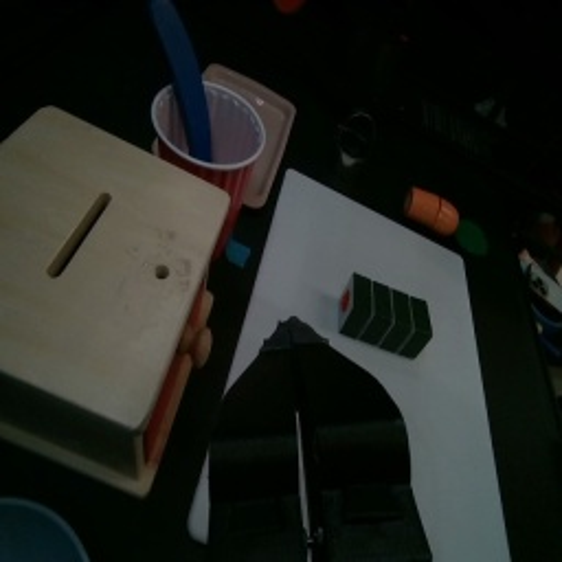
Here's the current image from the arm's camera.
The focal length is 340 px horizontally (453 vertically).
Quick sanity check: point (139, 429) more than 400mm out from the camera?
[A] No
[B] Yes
A

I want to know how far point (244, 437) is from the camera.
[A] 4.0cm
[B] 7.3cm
B

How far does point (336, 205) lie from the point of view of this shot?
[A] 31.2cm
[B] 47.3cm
B

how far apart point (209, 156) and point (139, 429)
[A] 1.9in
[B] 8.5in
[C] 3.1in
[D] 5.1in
B

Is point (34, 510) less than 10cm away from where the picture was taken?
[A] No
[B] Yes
A

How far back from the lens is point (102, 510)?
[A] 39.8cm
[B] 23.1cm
B

